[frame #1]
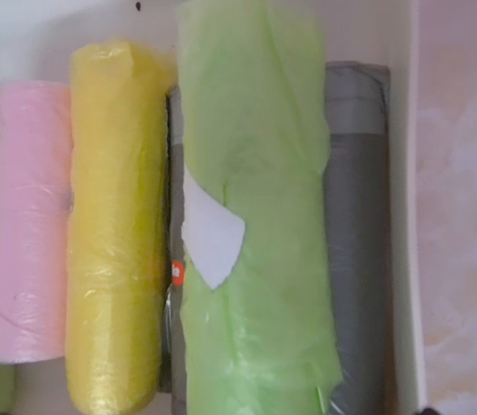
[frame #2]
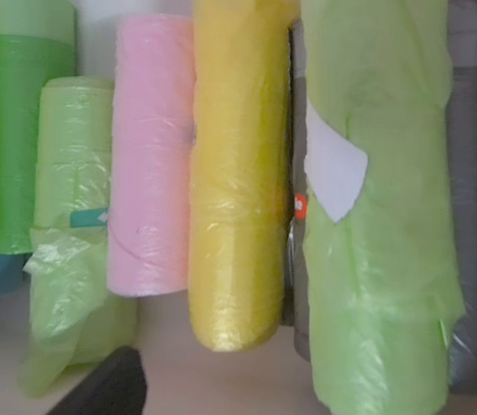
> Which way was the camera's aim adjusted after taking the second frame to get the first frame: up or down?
Up.
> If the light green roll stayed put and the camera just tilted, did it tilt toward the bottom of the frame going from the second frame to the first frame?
No.
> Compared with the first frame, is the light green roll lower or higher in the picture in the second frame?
Higher.
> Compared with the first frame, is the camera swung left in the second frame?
Yes.
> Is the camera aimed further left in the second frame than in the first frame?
Yes.
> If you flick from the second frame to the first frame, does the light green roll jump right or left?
Left.
